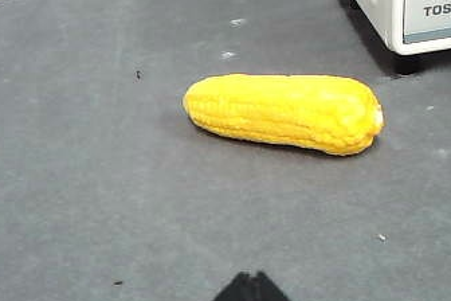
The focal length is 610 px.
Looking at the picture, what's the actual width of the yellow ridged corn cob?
around 4.0 centimetres

